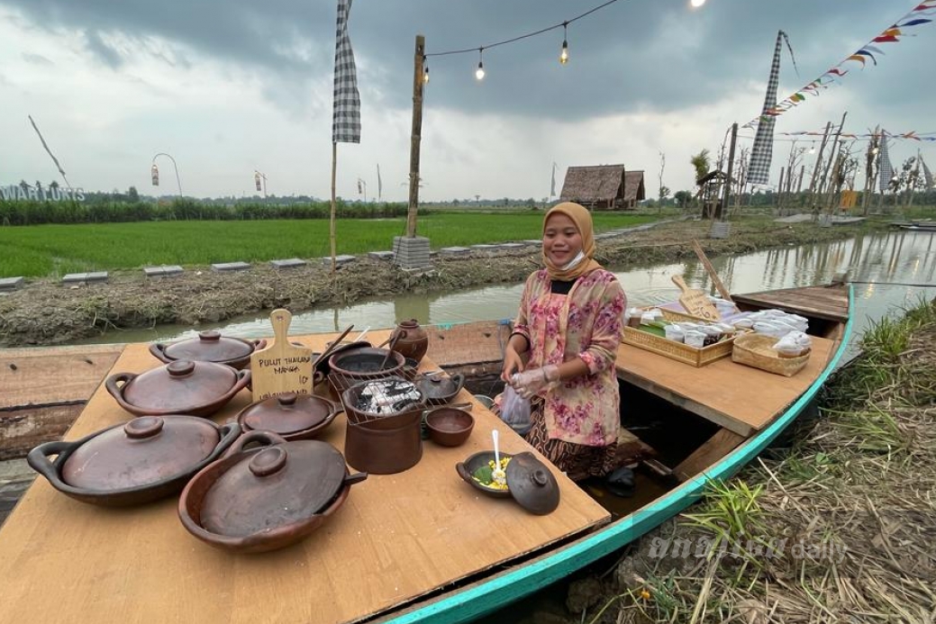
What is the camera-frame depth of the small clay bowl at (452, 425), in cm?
166.5
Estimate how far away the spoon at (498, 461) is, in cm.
144.5
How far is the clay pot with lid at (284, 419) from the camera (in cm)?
158.7
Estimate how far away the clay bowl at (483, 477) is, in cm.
144.0
